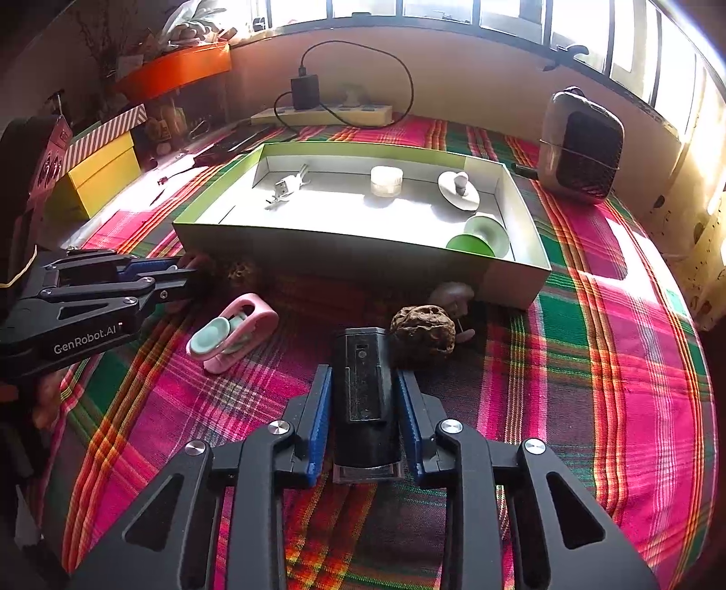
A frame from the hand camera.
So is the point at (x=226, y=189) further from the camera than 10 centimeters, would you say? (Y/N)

Y

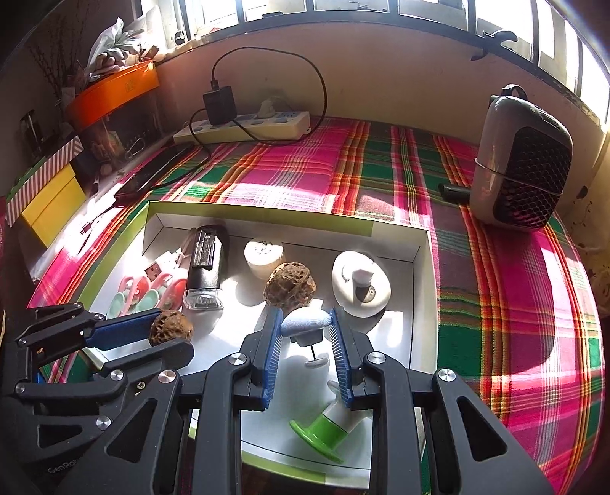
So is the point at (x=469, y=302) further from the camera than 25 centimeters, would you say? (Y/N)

N

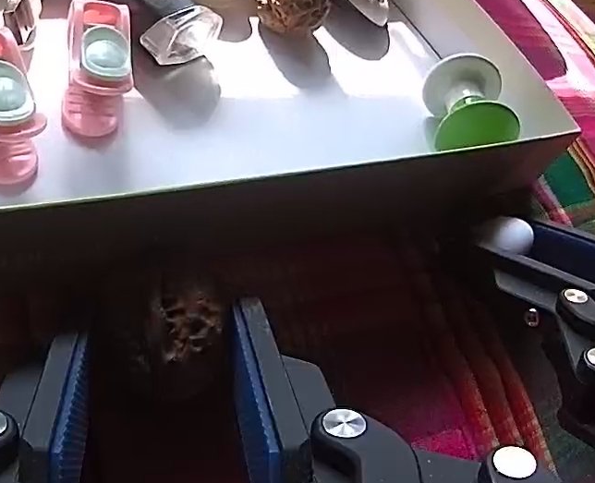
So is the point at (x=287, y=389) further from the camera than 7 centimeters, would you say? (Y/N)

Y

